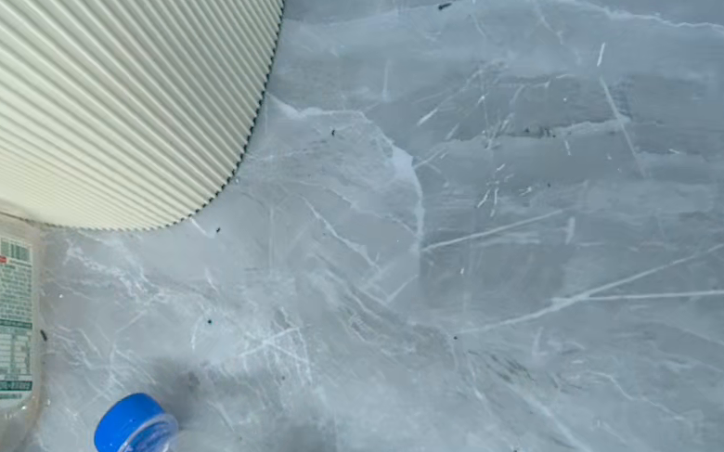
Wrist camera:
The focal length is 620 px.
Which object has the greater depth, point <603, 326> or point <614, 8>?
point <614, 8>
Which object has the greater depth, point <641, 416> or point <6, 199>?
point <6, 199>
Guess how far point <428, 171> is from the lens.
roughly 0.30 m
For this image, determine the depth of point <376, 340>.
roughly 0.28 m
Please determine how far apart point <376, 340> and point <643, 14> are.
roughly 0.19 m
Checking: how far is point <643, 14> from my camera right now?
roughly 0.30 m
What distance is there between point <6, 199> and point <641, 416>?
roughly 0.30 m
